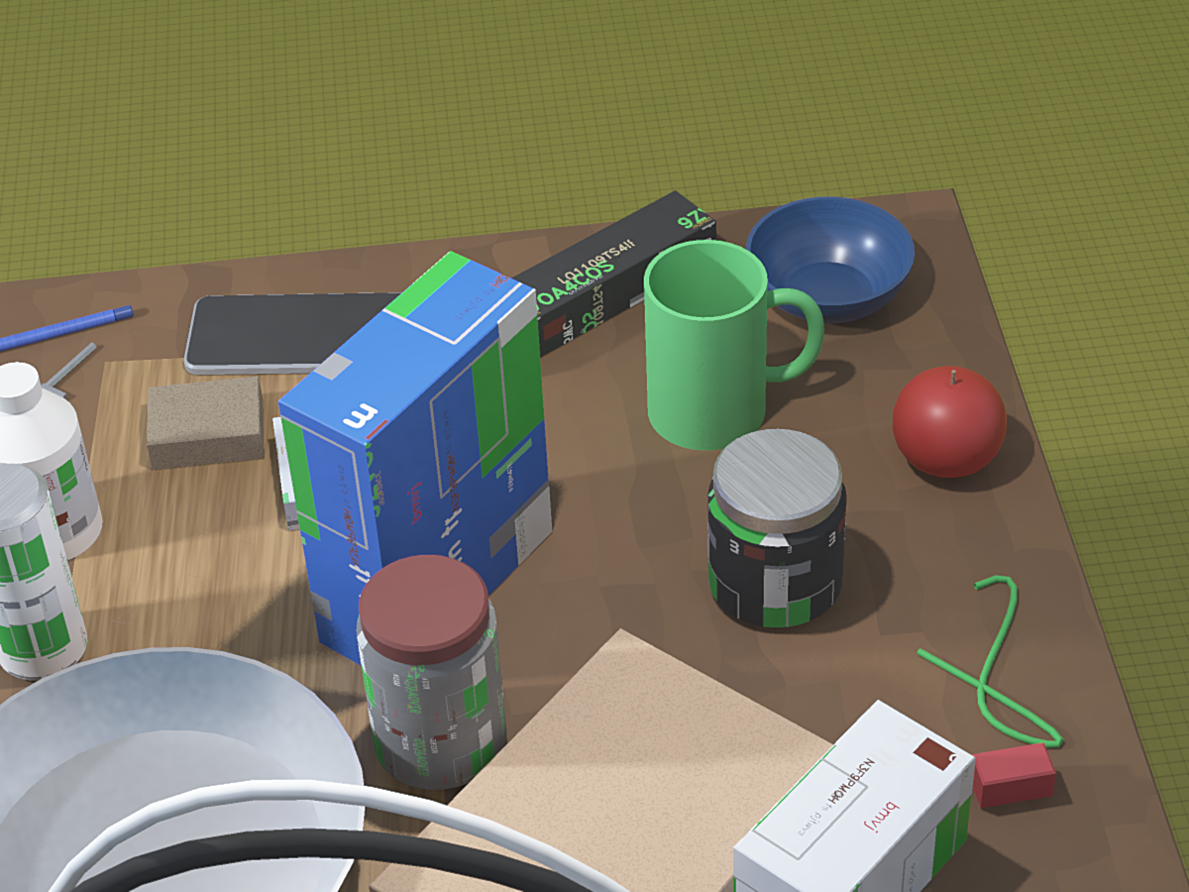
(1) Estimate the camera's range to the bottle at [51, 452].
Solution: It's 1.48 metres away.
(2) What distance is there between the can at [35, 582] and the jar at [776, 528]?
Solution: Around 0.42 metres, point to point.
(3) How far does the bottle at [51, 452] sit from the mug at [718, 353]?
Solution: My estimate is 0.40 metres.
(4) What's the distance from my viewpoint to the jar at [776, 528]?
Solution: Around 1.42 metres.
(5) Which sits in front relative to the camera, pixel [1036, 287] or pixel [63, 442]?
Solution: It looks like pixel [63, 442] is nearer.
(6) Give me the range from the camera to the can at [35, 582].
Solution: 1.41 metres or so.
